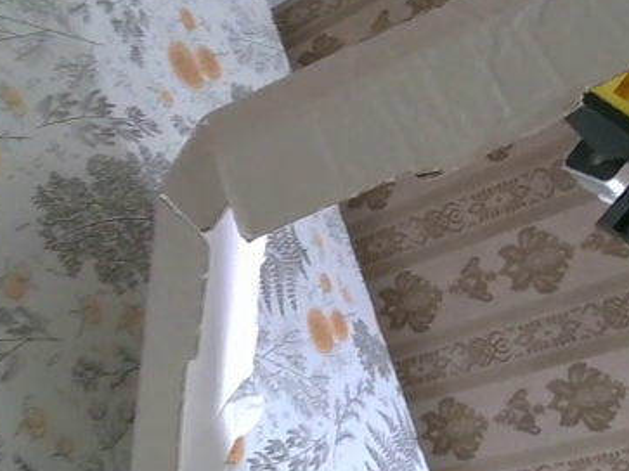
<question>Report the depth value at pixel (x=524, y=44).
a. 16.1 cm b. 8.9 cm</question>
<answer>a</answer>
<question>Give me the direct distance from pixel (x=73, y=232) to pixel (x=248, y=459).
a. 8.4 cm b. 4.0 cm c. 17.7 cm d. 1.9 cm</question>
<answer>c</answer>
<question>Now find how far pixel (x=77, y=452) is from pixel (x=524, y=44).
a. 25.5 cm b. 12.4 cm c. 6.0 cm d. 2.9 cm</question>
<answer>a</answer>
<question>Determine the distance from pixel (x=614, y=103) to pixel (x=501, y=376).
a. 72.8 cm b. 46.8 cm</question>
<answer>b</answer>
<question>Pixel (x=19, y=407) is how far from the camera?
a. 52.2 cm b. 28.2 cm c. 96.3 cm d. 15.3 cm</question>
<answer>b</answer>
